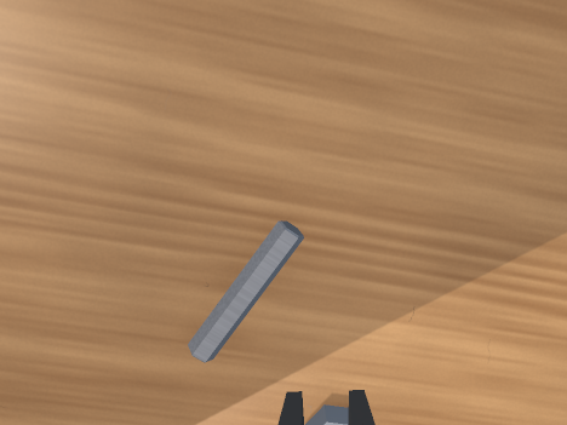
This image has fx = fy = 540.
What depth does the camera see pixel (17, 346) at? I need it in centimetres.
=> The camera is 16.0 cm from pixel (17, 346).
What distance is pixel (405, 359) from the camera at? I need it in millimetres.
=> I'd estimate 162 mm.
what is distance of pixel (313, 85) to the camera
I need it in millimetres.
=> Somewhere near 140 mm.
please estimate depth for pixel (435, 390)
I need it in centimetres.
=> Around 16.6 cm.
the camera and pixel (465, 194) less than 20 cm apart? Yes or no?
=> yes
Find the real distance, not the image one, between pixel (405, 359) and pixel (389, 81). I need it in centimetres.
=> Estimated: 8.2 cm.
